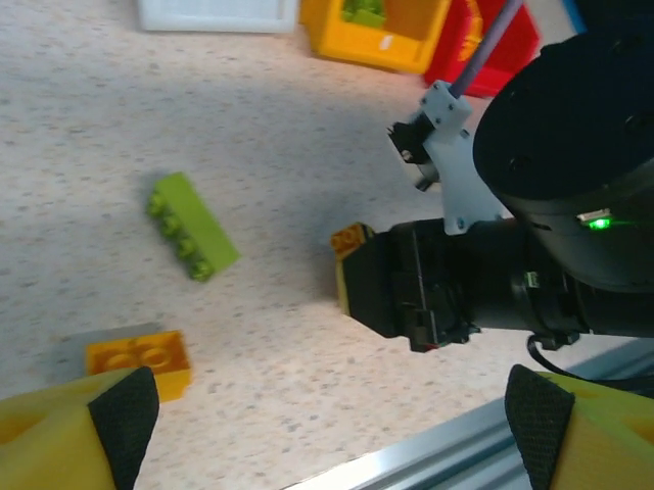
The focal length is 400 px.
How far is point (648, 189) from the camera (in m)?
0.09
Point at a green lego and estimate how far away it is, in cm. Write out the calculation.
Location: (187, 224)
Edges: (158, 180), (219, 272)
Apparent size = sqrt((219 - 158)^2 + (272 - 180)^2) = 110 px
Actual size: about 6.4 cm
Distance = focal length * actual size / apparent size = 400 * 6.4 / 110 = 23.3 cm
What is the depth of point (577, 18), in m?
0.75
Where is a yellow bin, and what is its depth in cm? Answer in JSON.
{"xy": [401, 46], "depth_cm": 36.6}
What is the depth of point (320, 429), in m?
0.26
